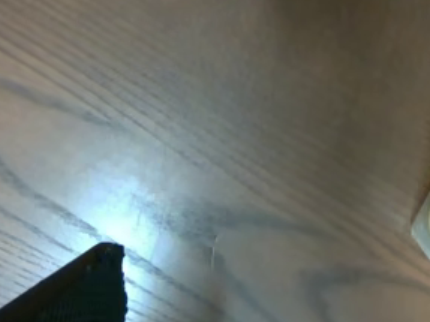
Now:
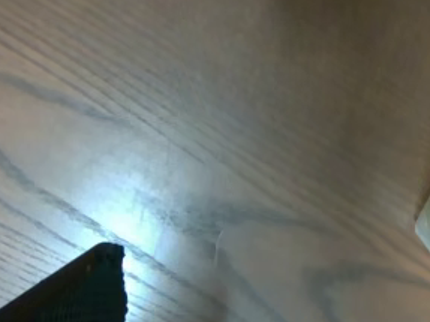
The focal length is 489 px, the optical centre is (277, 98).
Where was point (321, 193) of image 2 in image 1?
[317, 197]
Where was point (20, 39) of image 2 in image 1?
[16, 44]
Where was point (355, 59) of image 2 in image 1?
[351, 63]
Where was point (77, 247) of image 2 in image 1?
[72, 252]
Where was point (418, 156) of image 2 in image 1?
[414, 159]
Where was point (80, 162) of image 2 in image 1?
[76, 167]
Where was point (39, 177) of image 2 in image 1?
[36, 182]
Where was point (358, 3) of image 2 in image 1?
[354, 8]
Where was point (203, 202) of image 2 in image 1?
[199, 207]
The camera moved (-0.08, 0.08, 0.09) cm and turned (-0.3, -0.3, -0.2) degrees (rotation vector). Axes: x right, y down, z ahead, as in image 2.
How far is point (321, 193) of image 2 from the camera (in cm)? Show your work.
Same point in image 1: (317, 197)
Lens distortion: small
With the camera's turn undone = (317, 197) rotated by (0.3, 0.3, 0.2) degrees = (319, 195)
Disparity in x = 319 - 321 = -2 px, too small to triangulate
Depth: about 32.4 cm
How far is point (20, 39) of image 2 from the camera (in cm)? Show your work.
Same point in image 1: (16, 44)
Lens distortion: small
With the camera's turn undone = (16, 44) rotated by (0.3, 0.3, 0.2) degrees = (19, 41)
Disparity in y = 41 - 39 = 2 px, too small to triangulate
Depth: about 29.5 cm
